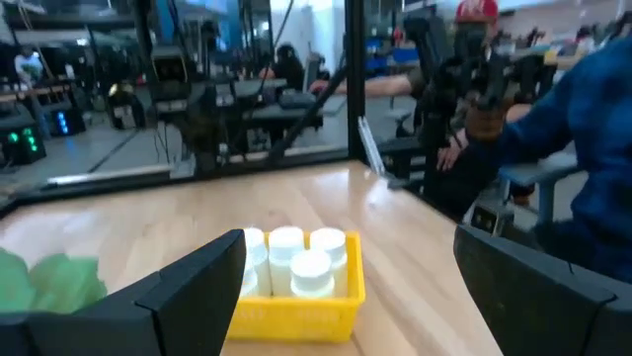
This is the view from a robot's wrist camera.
How far is pixel column 32, row 122 beyond pixel column 385, row 176 as seen from the camera in cm?
288.3
Which of pixel column 366, row 307 and pixel column 405, row 262 is the camera farther from?
pixel column 405, row 262
Camera-to-pixel column 316, row 269 range in cm?
29.7
Checking: how far is pixel column 366, row 136 from my camera right now in cm?
83.6
